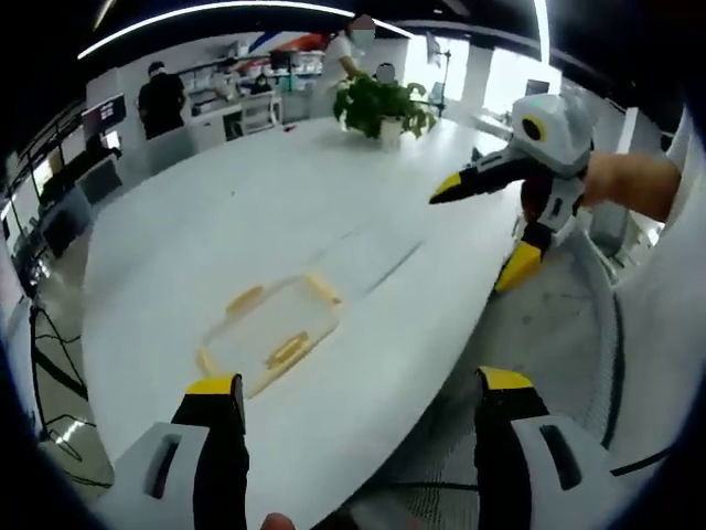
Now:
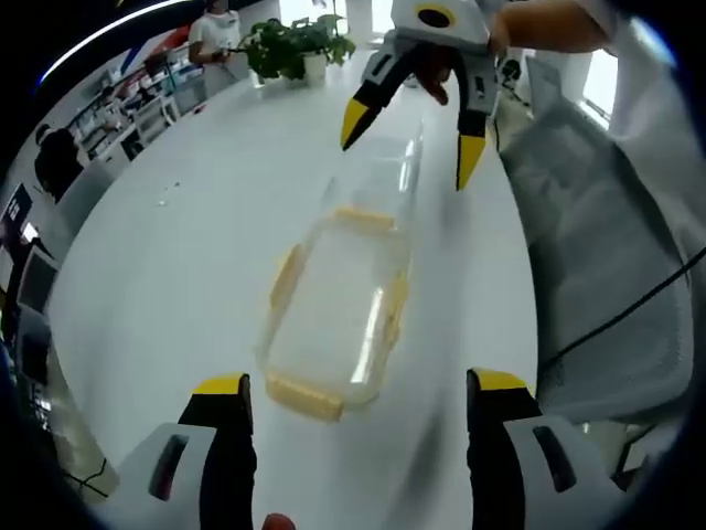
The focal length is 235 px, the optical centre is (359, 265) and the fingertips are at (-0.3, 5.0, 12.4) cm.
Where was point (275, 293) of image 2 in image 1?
[232, 307]
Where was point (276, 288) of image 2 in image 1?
[233, 305]
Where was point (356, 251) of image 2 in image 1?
[300, 309]
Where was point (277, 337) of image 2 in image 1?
[219, 335]
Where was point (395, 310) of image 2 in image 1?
[285, 357]
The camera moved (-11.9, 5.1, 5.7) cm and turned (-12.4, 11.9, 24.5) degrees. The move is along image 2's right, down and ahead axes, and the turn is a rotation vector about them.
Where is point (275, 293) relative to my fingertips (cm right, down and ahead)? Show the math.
In image 1: (232, 307)
Lens distortion: too large to triangulate
Depth by eye ≈ 18.7 cm
Right of the camera ≈ -7.0 cm
Down from the camera ≈ 2.4 cm
From the fingertips = (right, down, depth) - fingertips = (-7.0, 2.4, 18.7) - (-0.3, 5.0, 12.4) = (-6.7, -2.6, 6.3) cm
If I closed now, would that point be between the fingertips? no
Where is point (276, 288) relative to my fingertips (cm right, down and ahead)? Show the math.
In image 1: (233, 305)
Lens distortion: too large to triangulate
Depth by eye ≈ 18.6 cm
Right of the camera ≈ -6.9 cm
Down from the camera ≈ 2.0 cm
From the fingertips = (right, down, depth) - fingertips = (-6.9, 2.0, 18.6) - (-0.3, 5.0, 12.4) = (-6.6, -3.0, 6.2) cm
If I closed now, would that point be between the fingertips? no
